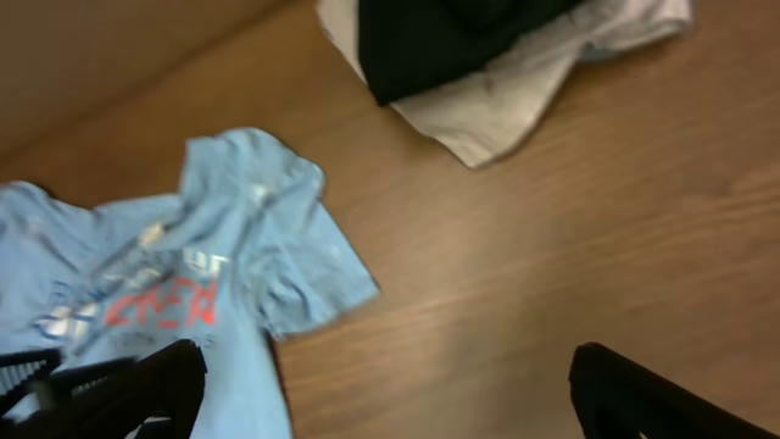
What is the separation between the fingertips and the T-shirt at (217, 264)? 391 millimeters
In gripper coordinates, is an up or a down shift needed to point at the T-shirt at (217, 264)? down
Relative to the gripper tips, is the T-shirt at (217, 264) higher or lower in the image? higher
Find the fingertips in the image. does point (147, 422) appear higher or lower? lower
